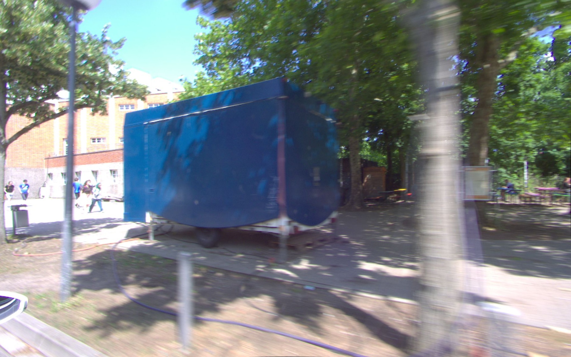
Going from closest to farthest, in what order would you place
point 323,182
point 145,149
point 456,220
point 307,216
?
point 456,220 < point 307,216 < point 323,182 < point 145,149

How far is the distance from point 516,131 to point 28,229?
19.2 metres

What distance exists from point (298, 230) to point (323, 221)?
113 centimetres

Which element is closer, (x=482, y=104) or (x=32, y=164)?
(x=482, y=104)

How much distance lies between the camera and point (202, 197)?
5788 mm

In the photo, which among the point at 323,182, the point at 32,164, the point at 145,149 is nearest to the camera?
the point at 323,182

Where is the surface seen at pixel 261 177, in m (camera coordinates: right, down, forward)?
(-0.42, -0.10, 5.05)

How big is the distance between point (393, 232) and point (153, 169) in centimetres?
611

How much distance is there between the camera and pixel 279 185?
483 centimetres

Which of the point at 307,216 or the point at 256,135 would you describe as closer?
the point at 256,135

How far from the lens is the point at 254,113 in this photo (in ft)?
16.8

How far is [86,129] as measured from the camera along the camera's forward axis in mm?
31602

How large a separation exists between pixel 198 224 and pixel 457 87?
500 cm

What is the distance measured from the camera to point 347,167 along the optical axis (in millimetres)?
21165

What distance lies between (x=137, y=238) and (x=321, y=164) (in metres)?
4.94

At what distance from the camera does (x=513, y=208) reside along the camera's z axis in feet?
43.0

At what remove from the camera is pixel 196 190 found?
5861 mm

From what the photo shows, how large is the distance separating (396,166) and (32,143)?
3574cm

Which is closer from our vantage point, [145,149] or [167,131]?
[167,131]

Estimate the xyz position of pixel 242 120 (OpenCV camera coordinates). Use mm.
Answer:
(-786, -1092, 5259)

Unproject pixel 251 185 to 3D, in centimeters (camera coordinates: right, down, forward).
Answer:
(-61, 3, 517)

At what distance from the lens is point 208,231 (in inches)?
233

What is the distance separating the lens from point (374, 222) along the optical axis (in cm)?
926
